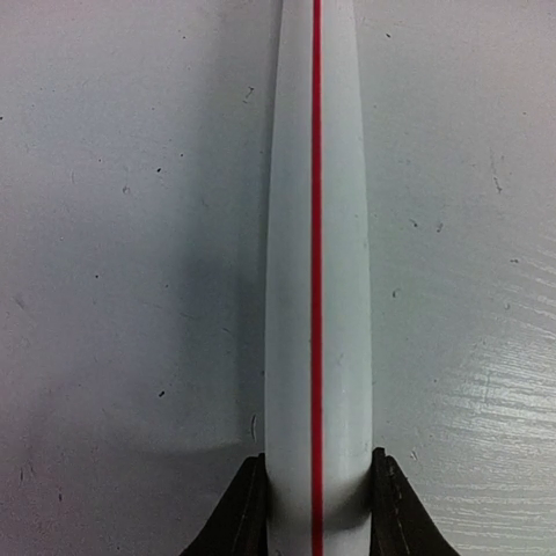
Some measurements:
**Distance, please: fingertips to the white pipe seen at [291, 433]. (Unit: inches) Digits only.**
0.6

